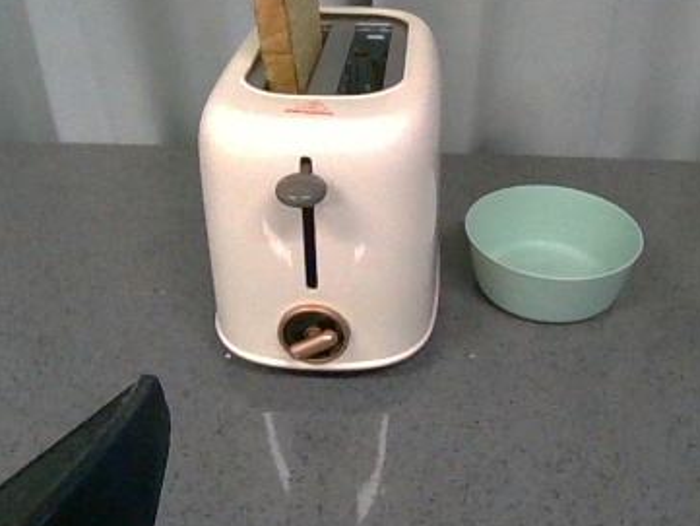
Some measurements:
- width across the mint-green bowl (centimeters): 11.3
